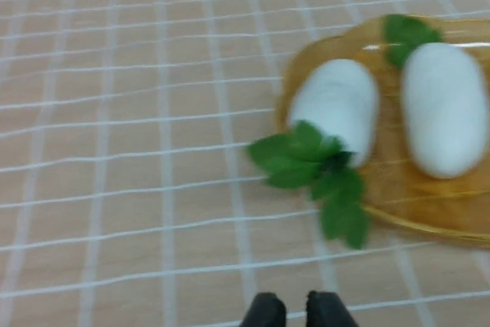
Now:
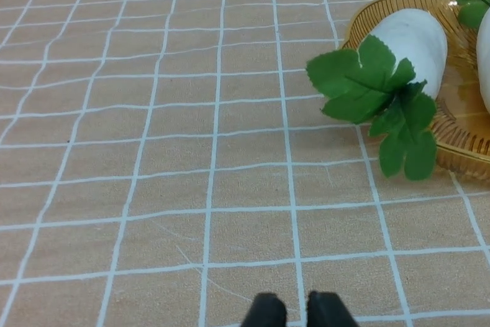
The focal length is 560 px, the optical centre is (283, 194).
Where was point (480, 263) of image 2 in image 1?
[414, 317]
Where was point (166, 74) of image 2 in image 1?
[112, 121]
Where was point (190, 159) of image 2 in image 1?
[146, 216]
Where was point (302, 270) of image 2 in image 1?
out of view
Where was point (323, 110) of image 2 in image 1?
[267, 181]
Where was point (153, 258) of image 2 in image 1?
out of view
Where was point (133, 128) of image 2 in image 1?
[87, 183]
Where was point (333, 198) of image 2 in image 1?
[283, 253]
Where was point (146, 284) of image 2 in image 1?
out of view
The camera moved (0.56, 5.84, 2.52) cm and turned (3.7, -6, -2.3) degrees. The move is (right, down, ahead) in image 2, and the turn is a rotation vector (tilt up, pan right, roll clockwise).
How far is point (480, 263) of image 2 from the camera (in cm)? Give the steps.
Same point in image 1: (414, 317)
Lens distortion: small
Corrected for the turn = (414, 317) rotated by (-3.7, 6, 2.3) degrees = (474, 367)
Shift in y = 367 − 263 = 104 px
Pixels from centre = 367 − 194 = 173 px
Depth = (focal length × move down − pixels from centre × move ahead) ÷ shift = (560 × 5.84 − 173 × 2.52) ÷ 104 = (3270.4 − 435.96) ÷ 104 = 2834.44 ÷ 104 = 27.3 cm
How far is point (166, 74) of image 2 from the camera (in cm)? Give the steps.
Same point in image 1: (112, 121)
Lens distortion: small
Corrected for the turn = (112, 121) rotated by (-3.7, 6, 2.3) degrees = (177, 154)
Shift in y = 154 − 74 = 80 px
Pixels from centre = 154 − 194 = -40 px
Depth = (focal length × move down − pixels from centre × move ahead) ÷ shift = (560 × 5.84 − (-40) × 2.52) ÷ 80 = (3270.4 − (-100.8)) ÷ 80 = 3371.2 ÷ 80 = 42.1 cm
